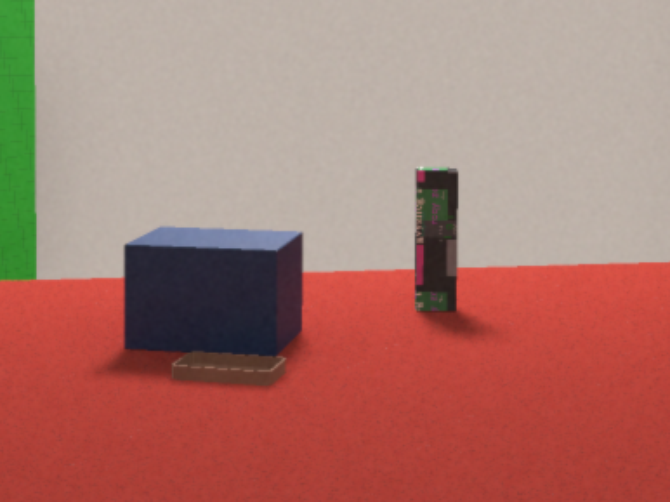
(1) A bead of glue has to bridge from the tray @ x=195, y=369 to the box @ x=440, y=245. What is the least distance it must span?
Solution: approx. 236 mm
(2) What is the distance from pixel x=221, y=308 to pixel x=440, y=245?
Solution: approx. 238 mm
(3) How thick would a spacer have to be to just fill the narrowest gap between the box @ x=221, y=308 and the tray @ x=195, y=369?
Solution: approx. 36 mm
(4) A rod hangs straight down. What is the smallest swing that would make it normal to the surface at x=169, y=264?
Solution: approx. 90°
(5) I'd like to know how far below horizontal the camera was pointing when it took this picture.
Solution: approx. 9°
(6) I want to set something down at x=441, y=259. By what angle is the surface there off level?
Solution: approx. 90°
